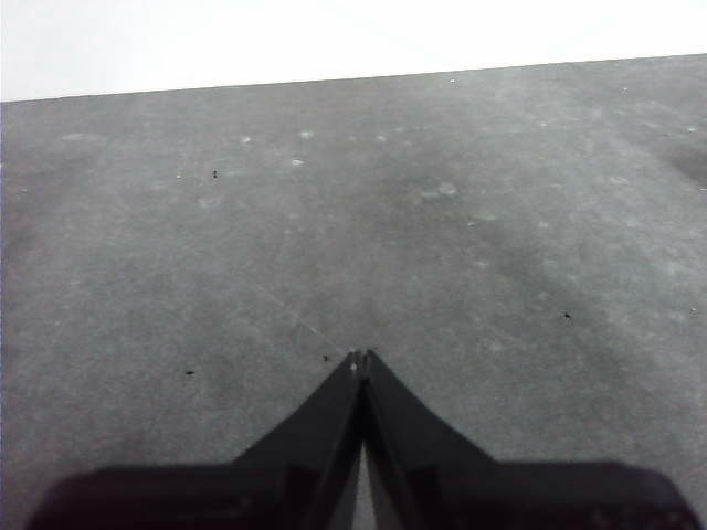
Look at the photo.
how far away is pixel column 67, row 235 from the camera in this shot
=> That's 381 mm.
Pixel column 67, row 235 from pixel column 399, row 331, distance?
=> Straight line: 267 mm.
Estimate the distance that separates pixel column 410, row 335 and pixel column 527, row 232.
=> That's roughly 144 mm.
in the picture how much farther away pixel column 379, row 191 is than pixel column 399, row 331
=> 141 mm behind.
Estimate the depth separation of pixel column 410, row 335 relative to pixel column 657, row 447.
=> 60 mm, approximately.
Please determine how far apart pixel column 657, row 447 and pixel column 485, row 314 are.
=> Approximately 108 mm.
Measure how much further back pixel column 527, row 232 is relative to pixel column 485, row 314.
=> Roughly 73 mm farther from the camera.
